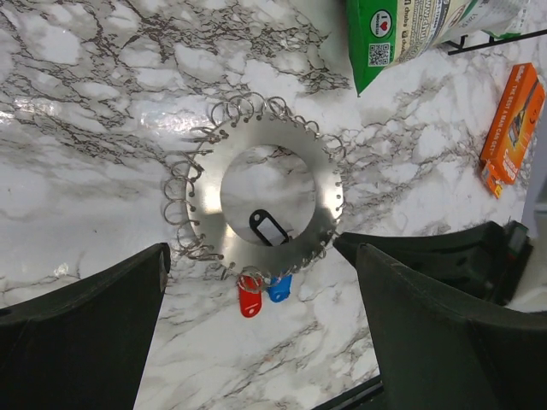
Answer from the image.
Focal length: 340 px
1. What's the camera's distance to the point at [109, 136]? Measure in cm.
22.6 centimeters
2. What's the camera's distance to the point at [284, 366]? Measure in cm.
36.3 centimeters
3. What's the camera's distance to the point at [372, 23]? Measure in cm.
27.6 centimeters
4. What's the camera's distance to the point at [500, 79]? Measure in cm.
53.4 centimeters
